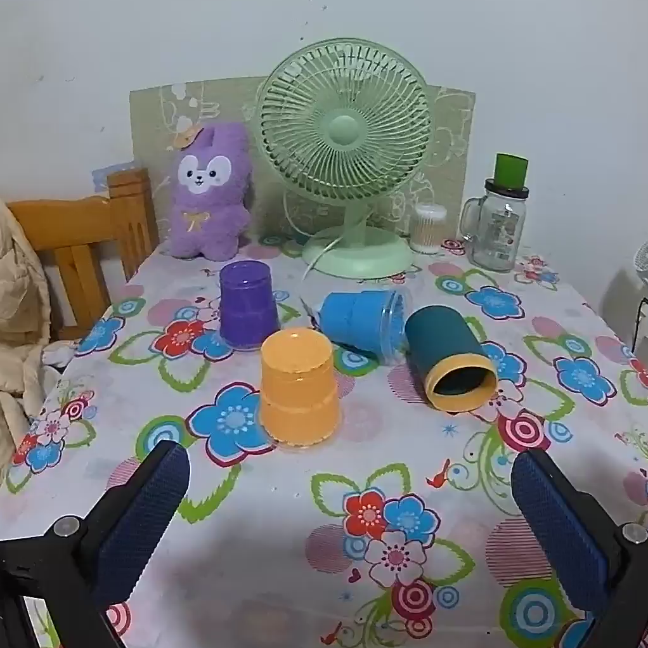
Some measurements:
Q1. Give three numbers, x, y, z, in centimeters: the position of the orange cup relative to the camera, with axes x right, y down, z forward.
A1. -3.5, 4.7, 27.7

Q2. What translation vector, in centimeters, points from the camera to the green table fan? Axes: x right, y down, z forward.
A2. -0.3, -23.2, 39.5

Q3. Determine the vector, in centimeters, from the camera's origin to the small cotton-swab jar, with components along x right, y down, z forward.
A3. 13.5, -19.0, 61.2

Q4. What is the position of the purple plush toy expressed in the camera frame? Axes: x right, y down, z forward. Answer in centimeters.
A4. -21.0, -24.8, 53.8

